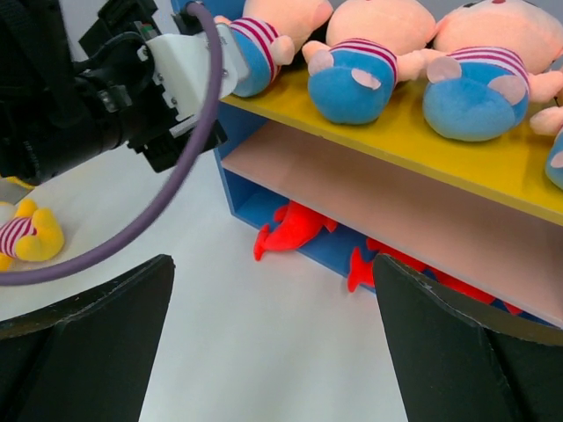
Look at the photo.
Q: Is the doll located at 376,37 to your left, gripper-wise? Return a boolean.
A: False
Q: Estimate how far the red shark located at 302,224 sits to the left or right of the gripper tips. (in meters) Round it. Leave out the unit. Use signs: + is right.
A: +0.04
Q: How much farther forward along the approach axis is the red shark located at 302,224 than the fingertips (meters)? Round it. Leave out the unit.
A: 0.27
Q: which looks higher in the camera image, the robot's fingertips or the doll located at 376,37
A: The doll located at 376,37
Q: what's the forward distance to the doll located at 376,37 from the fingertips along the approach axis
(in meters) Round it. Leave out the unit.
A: 0.28
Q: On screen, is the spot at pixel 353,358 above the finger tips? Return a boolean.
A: False
